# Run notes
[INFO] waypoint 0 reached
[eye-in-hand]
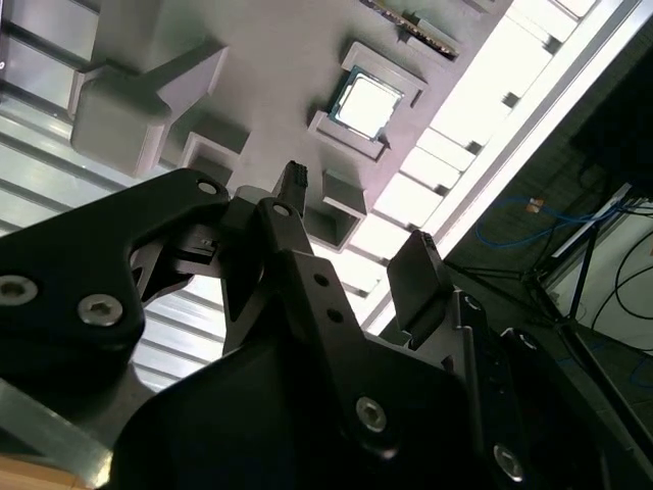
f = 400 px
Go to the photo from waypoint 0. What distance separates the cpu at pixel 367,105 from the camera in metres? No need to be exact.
0.26 m.
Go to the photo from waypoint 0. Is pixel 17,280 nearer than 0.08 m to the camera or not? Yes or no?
Yes.
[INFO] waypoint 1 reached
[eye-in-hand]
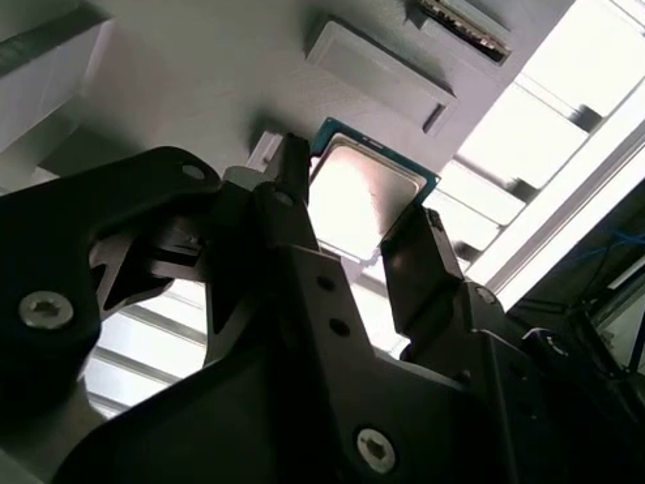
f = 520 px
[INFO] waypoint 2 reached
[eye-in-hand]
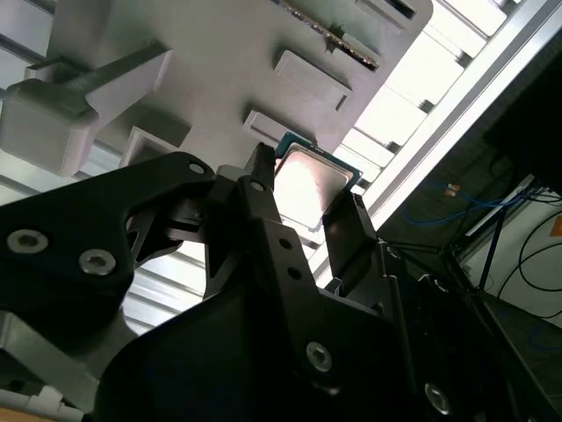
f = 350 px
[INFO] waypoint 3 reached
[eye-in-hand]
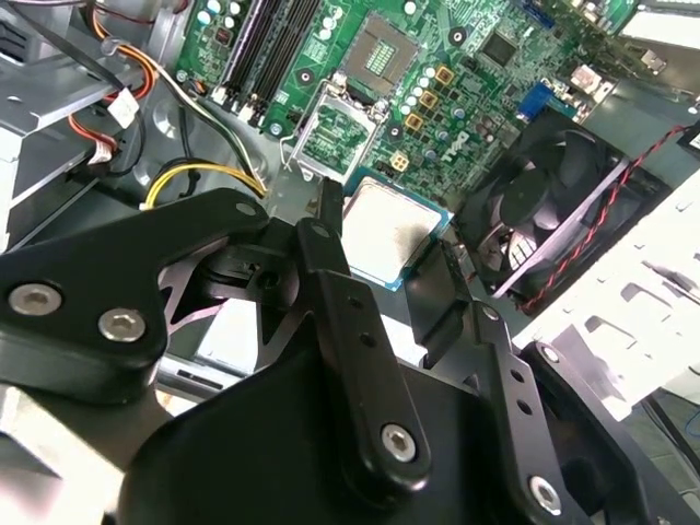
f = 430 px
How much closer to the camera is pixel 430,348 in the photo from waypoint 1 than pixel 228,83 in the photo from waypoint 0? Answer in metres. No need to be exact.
0.15 m.
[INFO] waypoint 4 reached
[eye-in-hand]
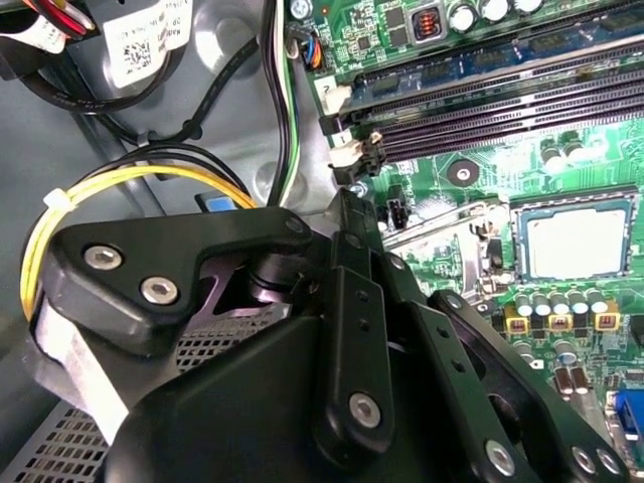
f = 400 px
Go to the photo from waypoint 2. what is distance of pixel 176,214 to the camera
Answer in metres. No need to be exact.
0.10 m.
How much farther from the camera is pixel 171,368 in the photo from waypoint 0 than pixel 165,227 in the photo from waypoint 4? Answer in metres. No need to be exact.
0.34 m.
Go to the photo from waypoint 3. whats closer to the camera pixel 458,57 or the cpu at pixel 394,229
The cpu at pixel 394,229.
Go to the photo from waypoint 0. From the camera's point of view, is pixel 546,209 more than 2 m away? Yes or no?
No.
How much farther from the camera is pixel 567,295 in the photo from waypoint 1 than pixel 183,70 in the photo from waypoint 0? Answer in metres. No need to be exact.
1.17 m.
